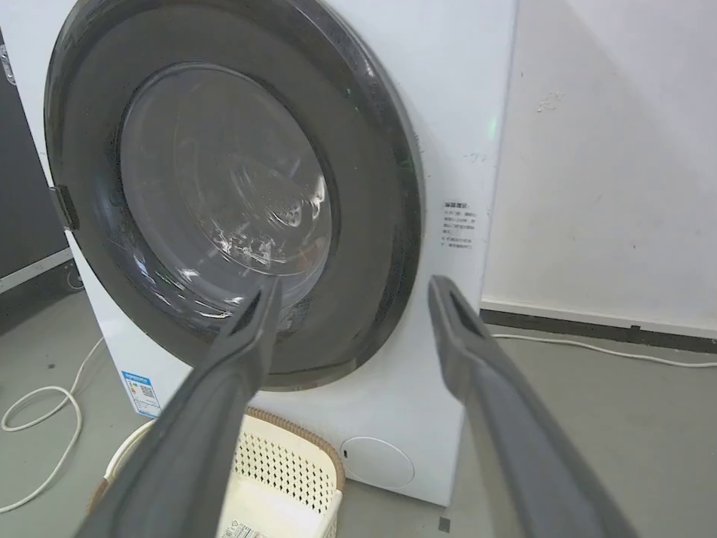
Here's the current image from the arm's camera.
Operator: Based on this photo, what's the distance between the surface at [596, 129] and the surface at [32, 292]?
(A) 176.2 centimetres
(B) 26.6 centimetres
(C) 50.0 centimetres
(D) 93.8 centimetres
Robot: (A)
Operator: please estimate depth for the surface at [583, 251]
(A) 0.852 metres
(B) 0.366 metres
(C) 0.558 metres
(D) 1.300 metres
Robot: (A)
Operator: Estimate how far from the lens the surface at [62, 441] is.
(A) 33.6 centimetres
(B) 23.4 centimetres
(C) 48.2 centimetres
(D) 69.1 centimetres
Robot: (D)
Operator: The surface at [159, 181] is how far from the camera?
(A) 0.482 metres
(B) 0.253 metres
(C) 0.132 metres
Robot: (A)
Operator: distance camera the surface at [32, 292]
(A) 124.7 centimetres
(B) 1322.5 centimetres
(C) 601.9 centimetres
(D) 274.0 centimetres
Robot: (A)
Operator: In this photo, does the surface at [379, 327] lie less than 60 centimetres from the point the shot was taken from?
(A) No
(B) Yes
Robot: (B)
